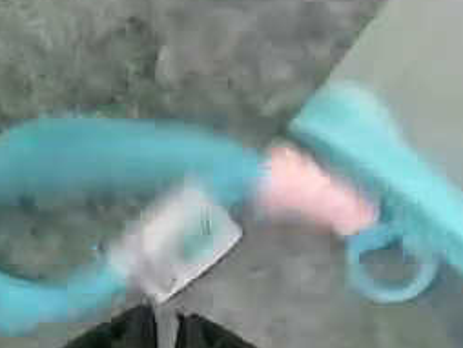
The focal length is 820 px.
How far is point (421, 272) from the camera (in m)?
0.225
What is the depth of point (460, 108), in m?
0.226
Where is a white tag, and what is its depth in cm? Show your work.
Position in the image: (183, 234)
Opposite edges: (134, 283), (214, 203)
Span in the image = sqrt((214 - 134)^2 + (283 - 203)^2) = 113 px
Actual span ≈ 3.0 cm
Depth = focal length * actual span / span in the image = 820 * 3.0 / 113 = 21.8 cm
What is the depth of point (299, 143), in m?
0.221
